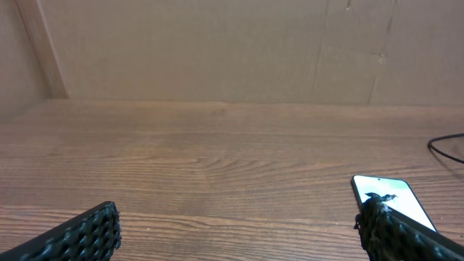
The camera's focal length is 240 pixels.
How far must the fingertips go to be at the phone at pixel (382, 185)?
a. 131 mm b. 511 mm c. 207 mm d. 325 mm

d. 325 mm

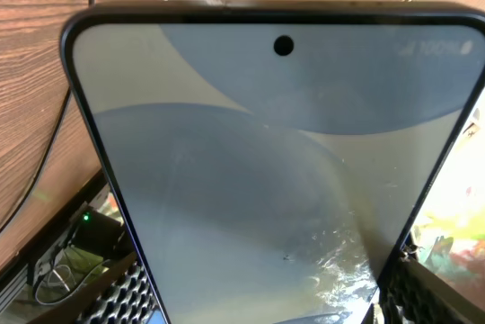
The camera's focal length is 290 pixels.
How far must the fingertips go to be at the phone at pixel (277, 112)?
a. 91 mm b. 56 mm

b. 56 mm

